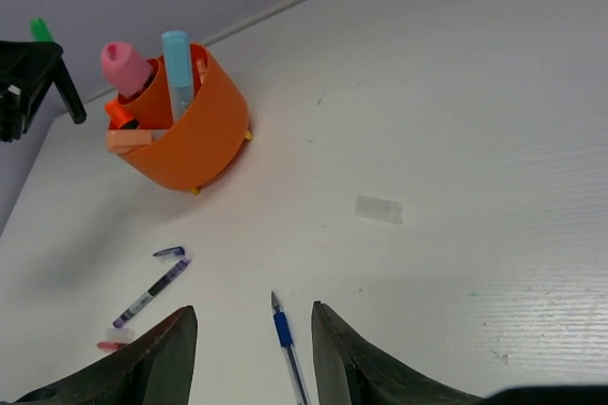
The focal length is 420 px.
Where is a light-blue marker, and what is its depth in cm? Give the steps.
Pixel: (177, 64)
Endpoints: (173, 31), (185, 110)
Apparent size = √((185 - 173)² + (110 - 31)²) = 80 px
Actual size ≈ 7.0 cm
Distance = focal length · actual size / apparent size = 420 · 7.0 / 80 = 36.8 cm
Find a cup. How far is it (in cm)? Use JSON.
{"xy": [197, 128], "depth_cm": 41.9}
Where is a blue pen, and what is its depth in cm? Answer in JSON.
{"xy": [293, 374], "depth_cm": 32.9}
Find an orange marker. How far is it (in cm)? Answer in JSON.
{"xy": [119, 110], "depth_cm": 43.8}
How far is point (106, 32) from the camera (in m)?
0.71
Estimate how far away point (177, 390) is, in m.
0.12
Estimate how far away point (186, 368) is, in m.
0.13
